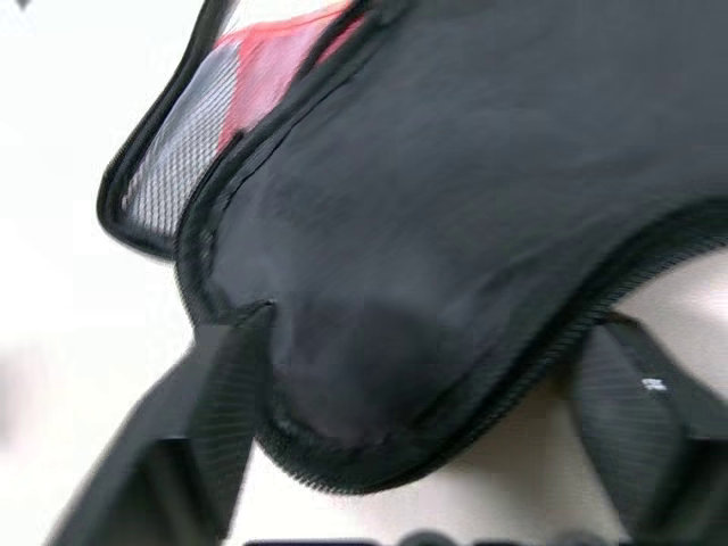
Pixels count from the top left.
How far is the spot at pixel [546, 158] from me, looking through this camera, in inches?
4.2 inches

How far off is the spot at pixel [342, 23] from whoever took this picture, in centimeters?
18.0 centimeters

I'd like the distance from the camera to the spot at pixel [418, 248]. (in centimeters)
11.2 centimeters

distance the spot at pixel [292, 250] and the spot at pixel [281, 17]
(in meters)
0.144 meters

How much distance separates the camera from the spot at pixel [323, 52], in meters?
0.174 meters

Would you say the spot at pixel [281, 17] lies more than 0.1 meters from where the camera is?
yes

